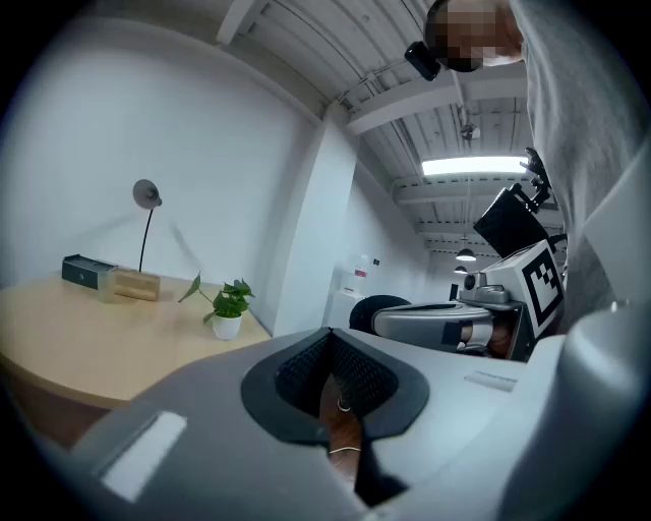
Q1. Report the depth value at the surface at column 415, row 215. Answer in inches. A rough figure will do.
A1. That's 145 in.

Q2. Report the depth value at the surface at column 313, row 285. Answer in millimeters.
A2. Looks like 1294 mm.

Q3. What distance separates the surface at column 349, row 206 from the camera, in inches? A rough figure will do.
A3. Approximately 75 in.

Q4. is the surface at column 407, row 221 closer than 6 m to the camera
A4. yes

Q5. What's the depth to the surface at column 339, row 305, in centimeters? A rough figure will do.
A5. The surface at column 339, row 305 sits about 152 cm away.

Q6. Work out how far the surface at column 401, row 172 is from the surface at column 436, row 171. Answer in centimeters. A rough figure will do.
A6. 109 cm or so.

